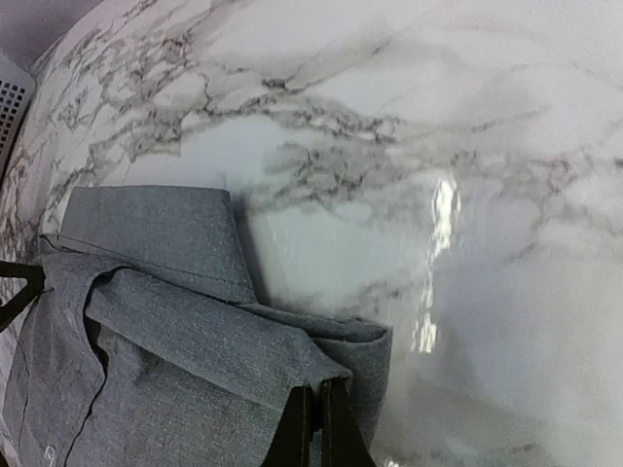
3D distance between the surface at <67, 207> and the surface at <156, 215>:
12 centimeters
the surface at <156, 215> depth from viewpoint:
15 centimeters
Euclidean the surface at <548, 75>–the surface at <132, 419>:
25 centimeters
